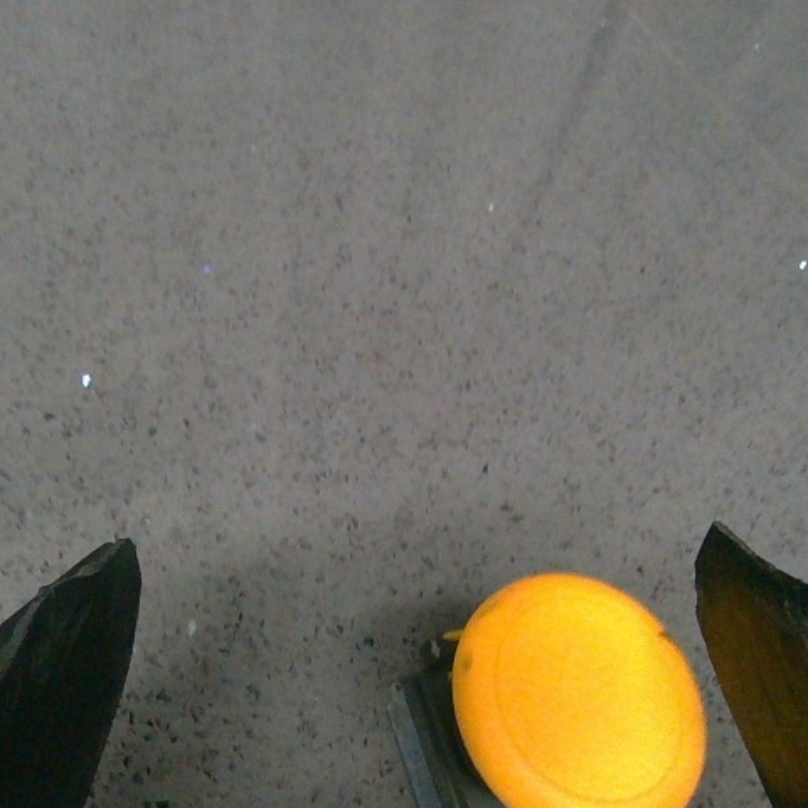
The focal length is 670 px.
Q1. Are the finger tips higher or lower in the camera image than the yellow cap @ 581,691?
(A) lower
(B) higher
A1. (B) higher

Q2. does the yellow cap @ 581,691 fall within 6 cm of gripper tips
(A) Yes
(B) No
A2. (A) Yes

